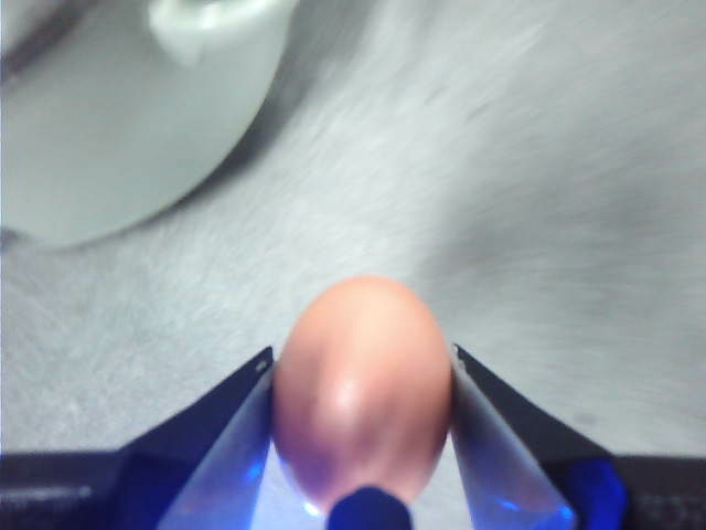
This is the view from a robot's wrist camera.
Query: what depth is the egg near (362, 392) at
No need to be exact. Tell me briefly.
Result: Around 107mm.
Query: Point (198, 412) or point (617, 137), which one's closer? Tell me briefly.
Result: It's point (198, 412).
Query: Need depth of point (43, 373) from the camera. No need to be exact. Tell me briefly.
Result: Somewhere near 257mm.
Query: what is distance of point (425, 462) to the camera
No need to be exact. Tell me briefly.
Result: Approximately 113mm.
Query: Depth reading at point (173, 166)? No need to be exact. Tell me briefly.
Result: I'd estimate 212mm.
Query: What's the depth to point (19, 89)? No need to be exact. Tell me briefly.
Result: It's roughly 133mm from the lens.
